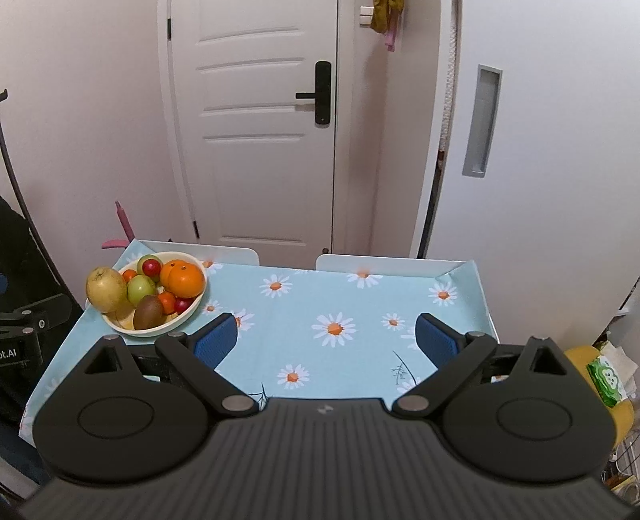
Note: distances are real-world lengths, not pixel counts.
Q1. How far are the point at (577, 293) and the point at (352, 12) from each other? Tell me briefly.
A1. Roughly 129.2 cm.

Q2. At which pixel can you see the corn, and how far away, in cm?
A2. I don't see any corn in this image.

Q3. Where in the image can you see the brown kiwi?
A3. (147, 312)

Q4. Please estimate how far the point at (243, 106) lies from the cream bowl at (172, 323). Answer in a sentence.
A4. They're about 111.3 cm apart.

Q5. what depth is the point at (146, 168) at
Answer in a sentence.
A5. It's about 116.7 cm away.

Q6. Find the blue daisy cloth and give the pixel.
A6. (320, 304)

Q7. Tell me how far into the scene the big yellow pear sits, measured from the camera. Answer in a sentence.
A7. It's 35.8 cm away.

